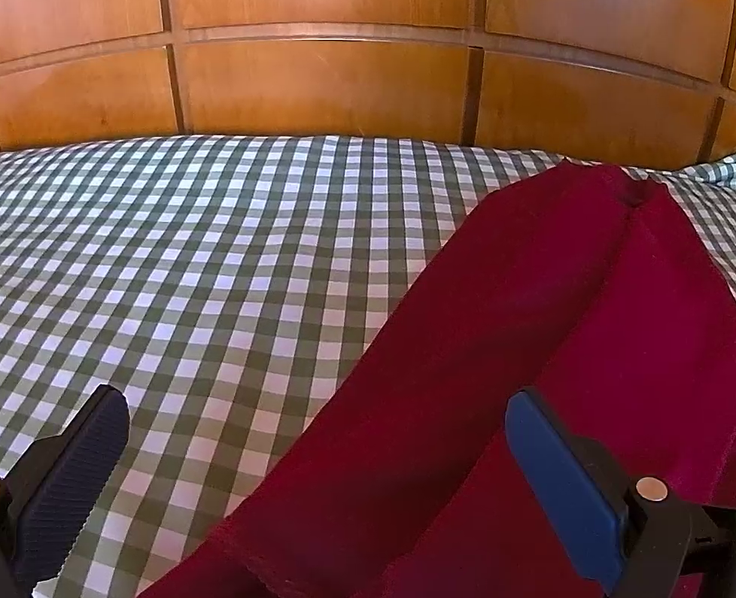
The spot at pixel (164,153) lies at roughly 443 millimeters from the camera.
The spot at pixel (9,312) lies at roughly 276 millimeters from the camera.
The spot at pixel (214,114) lies at roughly 536 millimeters from the camera.
